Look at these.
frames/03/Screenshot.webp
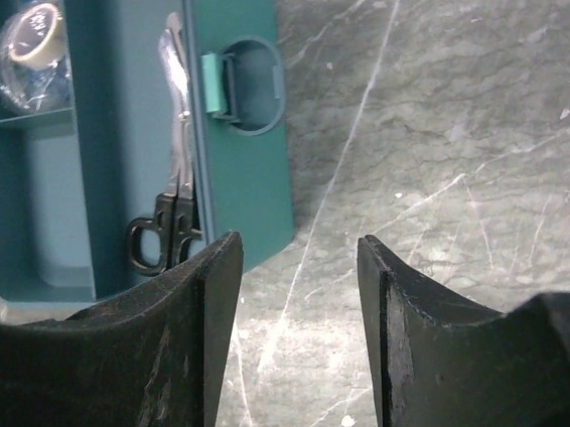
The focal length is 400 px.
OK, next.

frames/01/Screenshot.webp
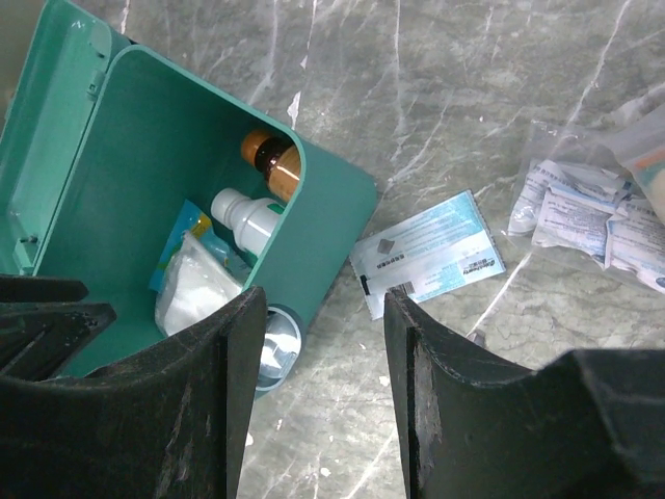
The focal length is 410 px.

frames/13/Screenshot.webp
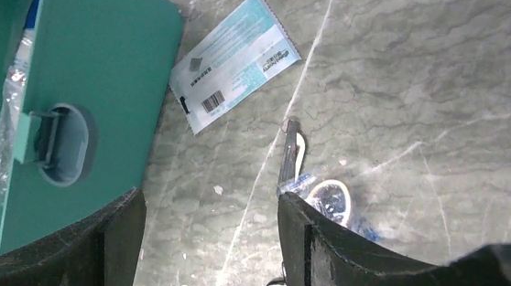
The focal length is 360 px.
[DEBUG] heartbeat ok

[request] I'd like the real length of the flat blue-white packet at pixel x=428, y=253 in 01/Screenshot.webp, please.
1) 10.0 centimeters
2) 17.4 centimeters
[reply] 1
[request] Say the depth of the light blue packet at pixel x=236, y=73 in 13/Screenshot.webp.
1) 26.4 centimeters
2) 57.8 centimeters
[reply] 1
